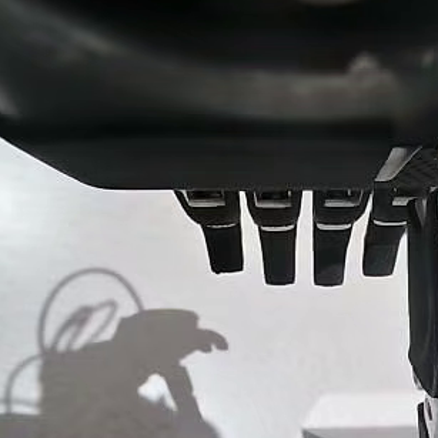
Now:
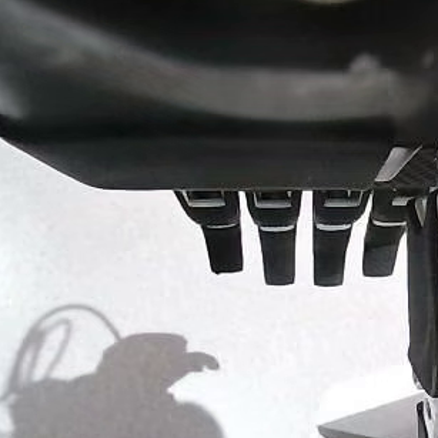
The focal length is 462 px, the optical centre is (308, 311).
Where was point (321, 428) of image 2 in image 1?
[305, 432]
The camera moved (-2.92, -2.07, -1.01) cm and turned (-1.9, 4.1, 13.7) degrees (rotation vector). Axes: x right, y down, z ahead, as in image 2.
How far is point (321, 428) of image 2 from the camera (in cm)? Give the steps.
Match in image 1: (305, 432)
Lens distortion: small
Corrected for the turn = (305, 432) rotated by (1.9, -4.1, -13.7) degrees = (299, 417)
Shift in x = 299 - 321 = -22 px
Pixels from centre = 299 - 308 = -9 px
Depth = (focal length · move right - pixels from centre · move ahead) / shift = (462 · (-2.92) - (-9) · (-1.01)) / (-22) = (-1349.04 - 9.09) / (-22) = -1358.13 / (-22) = 61.7 cm
